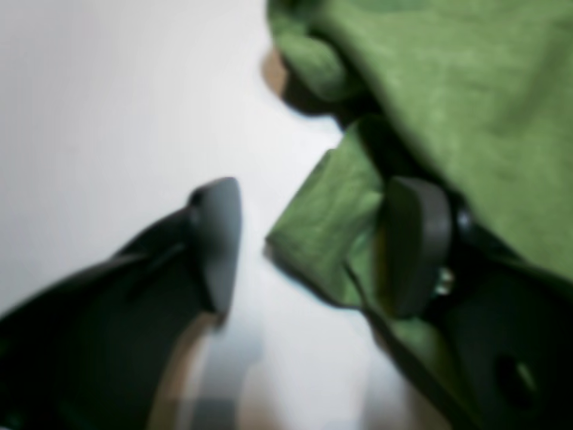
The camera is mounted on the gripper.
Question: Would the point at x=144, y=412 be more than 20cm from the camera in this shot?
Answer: No.

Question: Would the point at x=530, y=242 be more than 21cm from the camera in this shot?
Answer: No.

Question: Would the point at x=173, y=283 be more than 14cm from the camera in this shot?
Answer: No.

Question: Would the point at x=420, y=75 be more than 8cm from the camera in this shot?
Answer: Yes.

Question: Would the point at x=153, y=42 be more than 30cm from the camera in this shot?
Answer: No.

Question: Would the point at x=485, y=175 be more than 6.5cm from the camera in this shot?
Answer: Yes.

